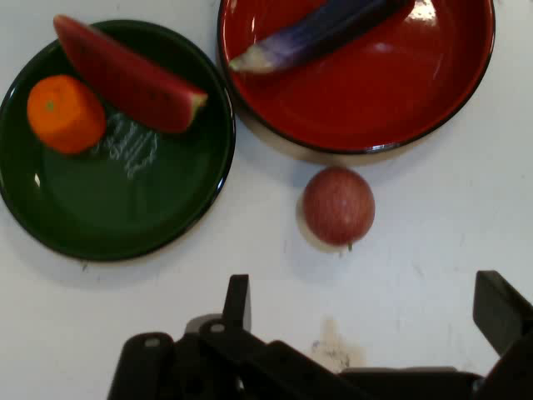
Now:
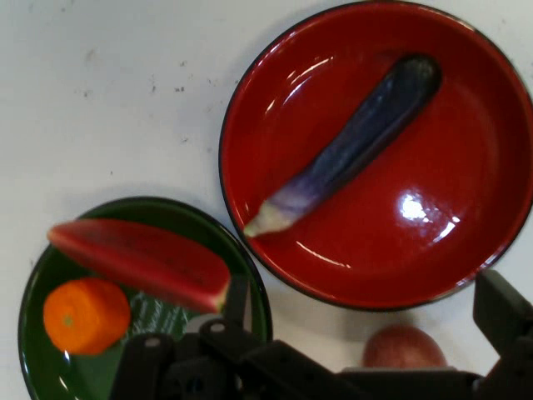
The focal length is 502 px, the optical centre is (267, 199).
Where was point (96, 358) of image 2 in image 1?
[63, 161]
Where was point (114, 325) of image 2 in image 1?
[90, 124]
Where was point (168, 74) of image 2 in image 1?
out of view
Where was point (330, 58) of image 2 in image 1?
out of view
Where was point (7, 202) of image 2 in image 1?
[14, 13]
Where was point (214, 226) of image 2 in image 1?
[202, 58]
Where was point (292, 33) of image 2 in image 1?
out of view
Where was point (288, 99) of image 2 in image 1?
out of view
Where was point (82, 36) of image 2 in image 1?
out of view
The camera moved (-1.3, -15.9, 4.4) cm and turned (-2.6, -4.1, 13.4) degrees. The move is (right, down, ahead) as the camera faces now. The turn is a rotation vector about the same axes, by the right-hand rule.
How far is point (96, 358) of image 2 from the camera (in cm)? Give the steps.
Same point in image 1: (63, 161)
Lens distortion: small
Without the rotation = (63, 161) rotated by (2.6, 4.1, -13.4) degrees = (97, 183)
Shift in y = 183 − 358 = -175 px
Pixels from centre = 183 − 199 = -16 px
Depth = (focal length × move down − pixels from centre × move ahead) ÷ shift = (502 × (-15.9) − (-16) × 4.4) ÷ (-175) = (-7981.8 − (-70.4)) ÷ (-175) = -7911.4 ÷ (-175) = 45.2 cm
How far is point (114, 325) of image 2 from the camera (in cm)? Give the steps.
Same point in image 1: (90, 124)
Lens distortion: small
Without the rotation = (90, 124) rotated by (2.6, 4.1, -13.4) degrees = (113, 141)
Shift in y = 141 − 325 = -184 px
Pixels from centre = 141 − 199 = -58 px
Depth = (focal length × move down − pixels from centre × move ahead) ÷ shift = (502 × (-15.9) − (-58) × 4.4) ÷ (-184) = (-7981.8 − (-255.2)) ÷ (-184) = -7726.6 ÷ (-184) = 42.0 cm
